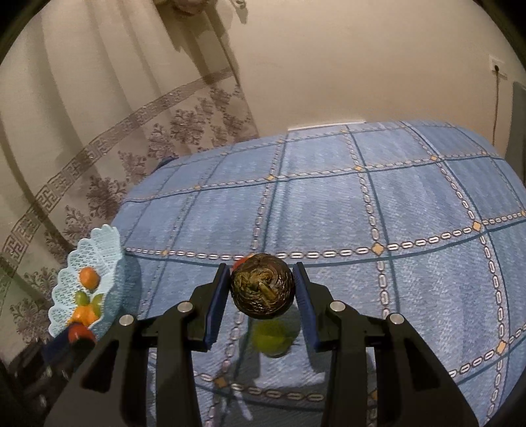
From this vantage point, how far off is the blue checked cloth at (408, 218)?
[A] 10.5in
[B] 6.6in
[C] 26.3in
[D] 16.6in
B
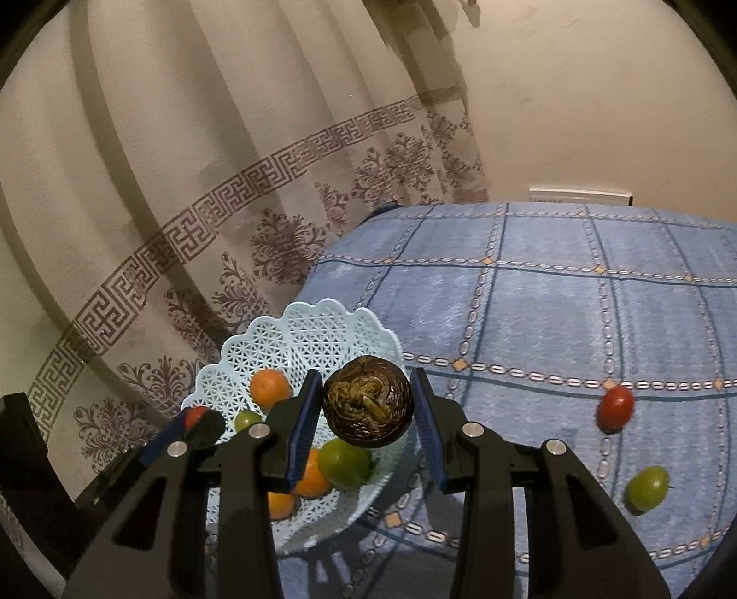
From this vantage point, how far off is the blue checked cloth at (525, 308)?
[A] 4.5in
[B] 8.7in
B
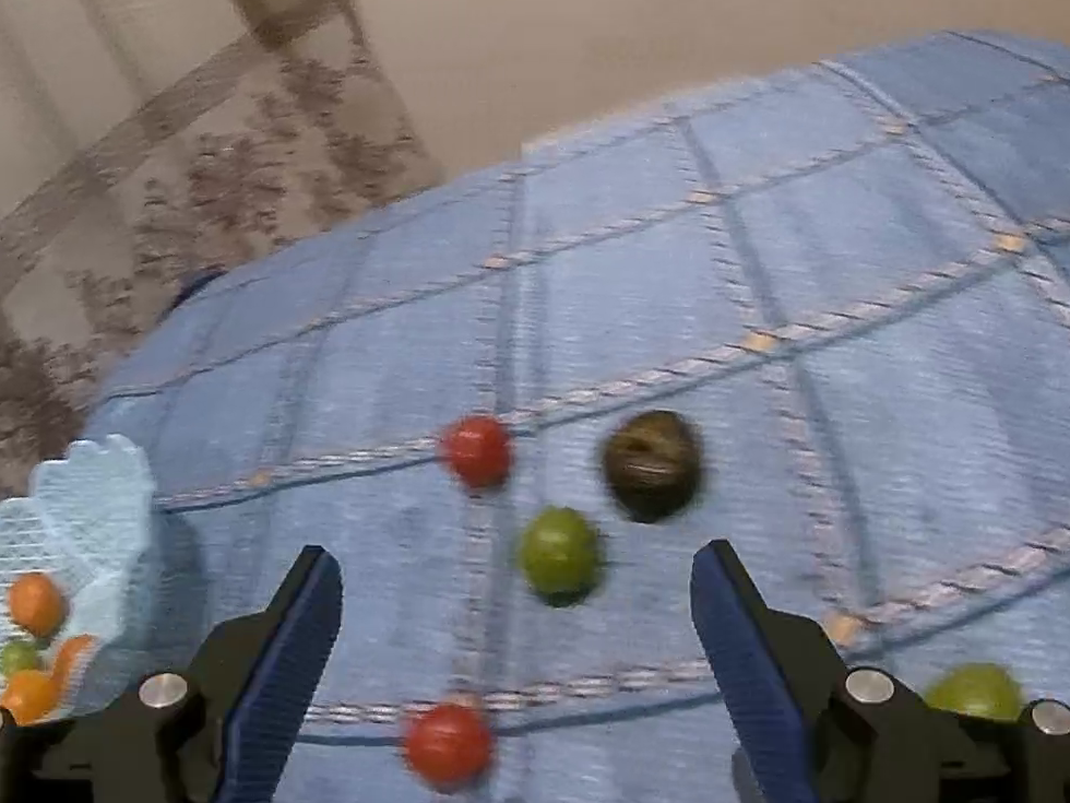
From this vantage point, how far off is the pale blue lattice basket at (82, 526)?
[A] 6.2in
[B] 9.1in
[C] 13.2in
C
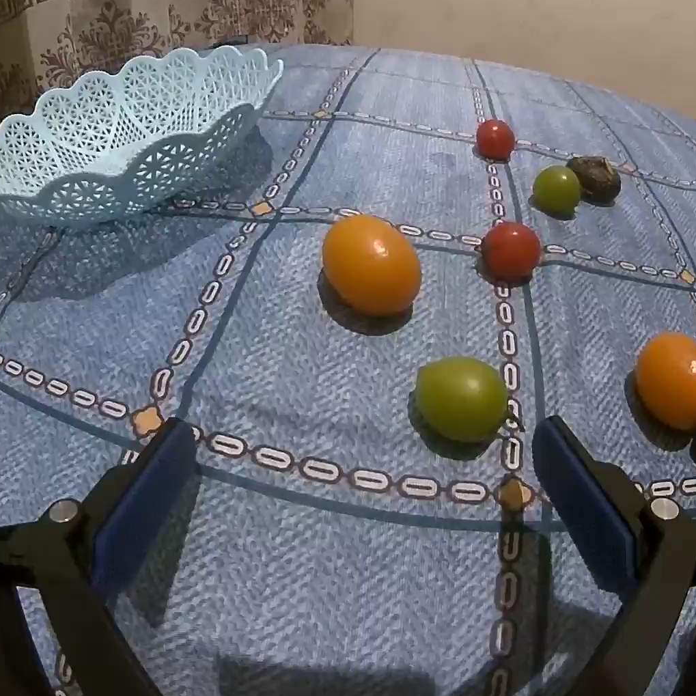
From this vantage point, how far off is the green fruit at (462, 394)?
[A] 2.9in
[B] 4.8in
B
